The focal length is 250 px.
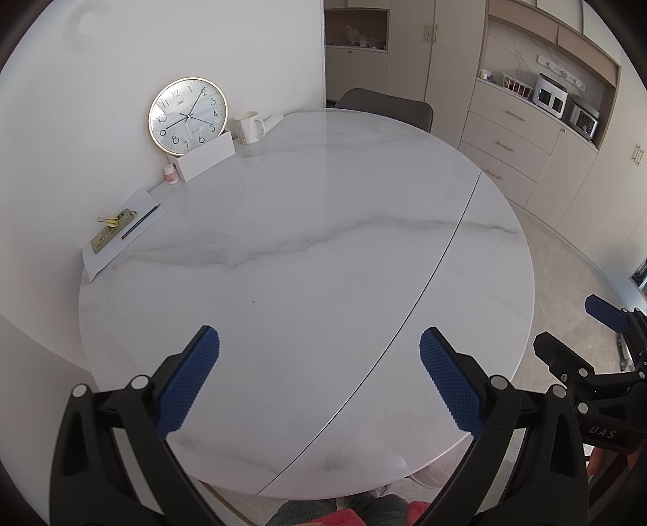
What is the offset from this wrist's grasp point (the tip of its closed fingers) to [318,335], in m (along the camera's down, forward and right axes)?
(0.072, 0.238, -0.001)

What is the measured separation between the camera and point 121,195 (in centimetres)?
56.6

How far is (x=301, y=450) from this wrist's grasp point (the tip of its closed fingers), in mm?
253

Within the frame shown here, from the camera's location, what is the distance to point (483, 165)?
1707mm

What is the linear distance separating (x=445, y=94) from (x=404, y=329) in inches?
81.80

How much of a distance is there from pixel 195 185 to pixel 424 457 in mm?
798

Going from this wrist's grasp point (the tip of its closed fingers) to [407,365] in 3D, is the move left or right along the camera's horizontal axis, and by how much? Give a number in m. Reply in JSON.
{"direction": "right", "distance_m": 0.131}

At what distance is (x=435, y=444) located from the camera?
25.7 cm

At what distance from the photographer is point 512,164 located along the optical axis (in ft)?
4.894

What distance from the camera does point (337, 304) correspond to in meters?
0.399

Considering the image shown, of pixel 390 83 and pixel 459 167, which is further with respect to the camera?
pixel 390 83

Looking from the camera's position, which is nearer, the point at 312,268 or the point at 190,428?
the point at 190,428

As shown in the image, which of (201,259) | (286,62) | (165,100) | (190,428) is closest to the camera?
(190,428)

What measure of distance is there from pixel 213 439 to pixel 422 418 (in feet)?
0.981

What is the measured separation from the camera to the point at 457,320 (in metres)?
0.372

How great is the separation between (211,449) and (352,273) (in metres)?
0.370

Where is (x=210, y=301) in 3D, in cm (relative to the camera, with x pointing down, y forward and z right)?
(6.5, 40.4, -19.0)

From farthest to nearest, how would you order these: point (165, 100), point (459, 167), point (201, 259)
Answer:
point (459, 167) > point (165, 100) > point (201, 259)

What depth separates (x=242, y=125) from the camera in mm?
692

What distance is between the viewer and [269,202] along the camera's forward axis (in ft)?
1.824

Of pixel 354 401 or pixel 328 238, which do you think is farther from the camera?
pixel 328 238

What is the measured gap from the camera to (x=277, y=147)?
72.9cm

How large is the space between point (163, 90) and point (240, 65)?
0.295 m

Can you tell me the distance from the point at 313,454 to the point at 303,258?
32.8cm

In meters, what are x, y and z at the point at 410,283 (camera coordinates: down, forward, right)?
(0.033, 0.419, 0.162)

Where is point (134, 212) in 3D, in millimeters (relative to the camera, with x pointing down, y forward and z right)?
(-152, 566, -536)

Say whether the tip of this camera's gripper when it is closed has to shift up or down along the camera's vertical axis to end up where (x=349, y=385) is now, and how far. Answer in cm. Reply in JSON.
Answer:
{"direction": "down", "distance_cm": 13.6}
